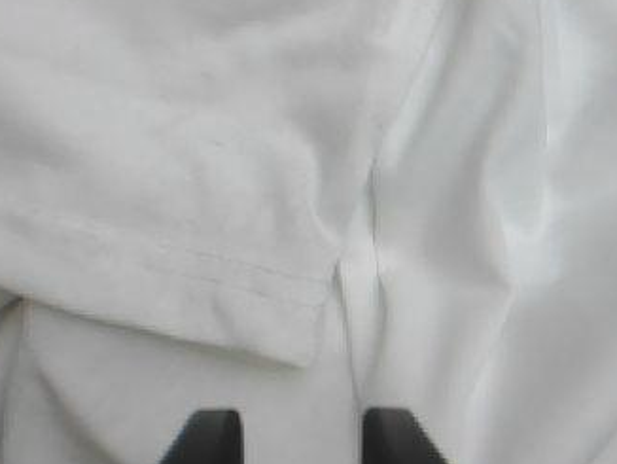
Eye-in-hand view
**Question:** distance from camera to the T-shirt seen at (610, 201)? (Unit: millimetres) Roughly is fine. Digits only.
**Answer:** 240

**Question:** Give me the range from the camera to the point at (527, 214). (Unit: millimetres) Roughly is fine. Digits only.
**Answer:** 237

**Question:** Estimate the distance from the camera to the point at (8, 345). (Unit: millimetres) Roughly is fine. Digits only.
**Answer:** 247

**Question:** distance camera the point at (423, 154)
(Unit: millimetres) Roughly is fine. Digits only.
**Answer:** 236

**Question:** the depth at the point at (504, 86)? (Unit: millimetres) Roughly is fine. Digits only.
**Answer:** 229

**Question:** Tell me if the point at (525, 258) is beyond 500 mm from the camera.
**Answer:** no

**Question:** distance camera the point at (383, 175)
(Unit: millimetres) Roughly is fine. Digits only.
**Answer:** 237

